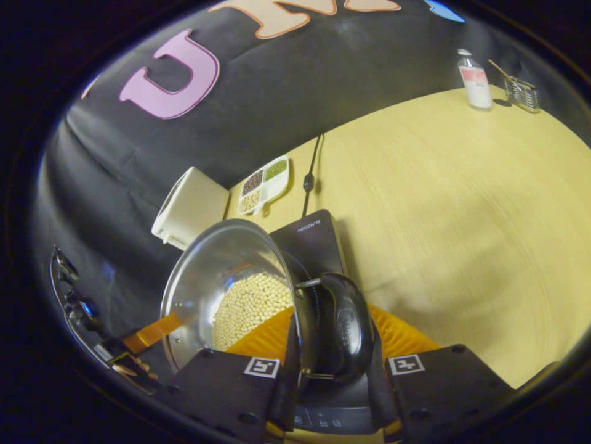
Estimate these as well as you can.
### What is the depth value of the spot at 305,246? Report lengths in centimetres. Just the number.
24.4

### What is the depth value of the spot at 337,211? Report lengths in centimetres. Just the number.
32.1

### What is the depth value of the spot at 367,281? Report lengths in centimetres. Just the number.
22.8

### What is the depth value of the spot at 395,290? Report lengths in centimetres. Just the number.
19.9

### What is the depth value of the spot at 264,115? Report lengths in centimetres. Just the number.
42.7

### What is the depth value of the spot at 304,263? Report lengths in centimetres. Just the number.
23.0

